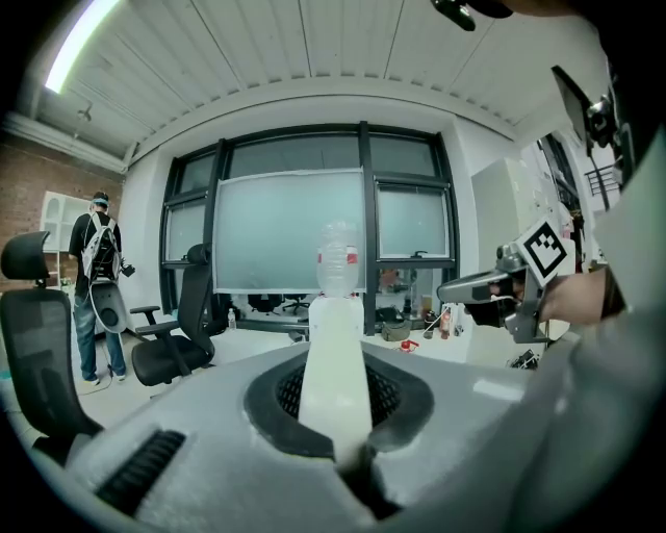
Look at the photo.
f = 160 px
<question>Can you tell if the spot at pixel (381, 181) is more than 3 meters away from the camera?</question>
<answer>no</answer>
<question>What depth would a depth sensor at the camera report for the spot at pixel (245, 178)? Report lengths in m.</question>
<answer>about 1.49 meters</answer>
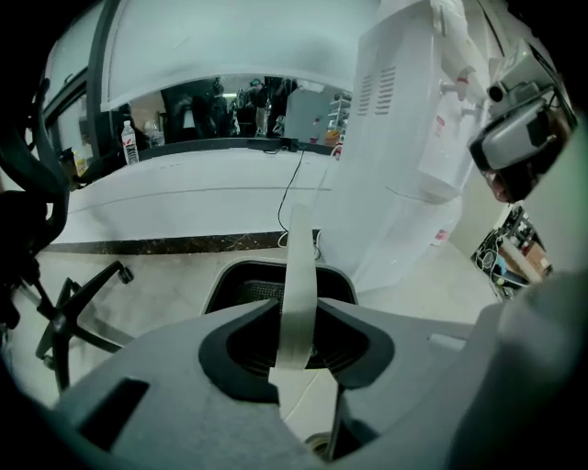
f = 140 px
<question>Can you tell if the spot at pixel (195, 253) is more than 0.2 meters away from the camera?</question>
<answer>yes</answer>
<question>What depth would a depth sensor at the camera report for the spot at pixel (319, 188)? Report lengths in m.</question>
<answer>about 0.51 meters</answer>
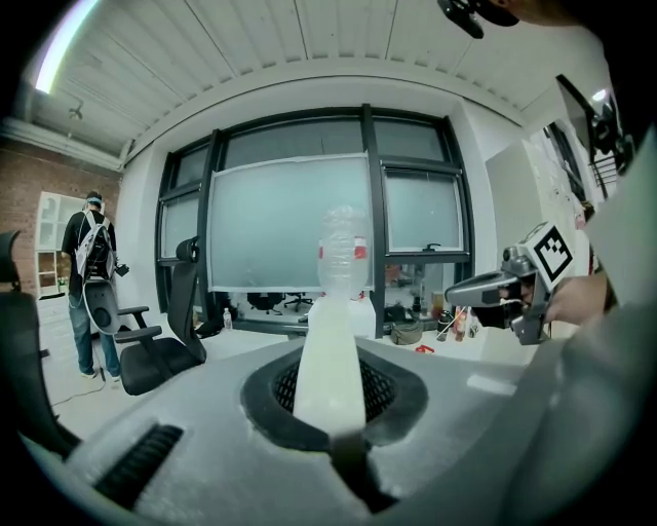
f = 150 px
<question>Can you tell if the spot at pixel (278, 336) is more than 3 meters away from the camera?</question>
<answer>no</answer>
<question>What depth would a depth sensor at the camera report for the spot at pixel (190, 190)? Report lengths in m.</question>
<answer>about 1.30 meters</answer>
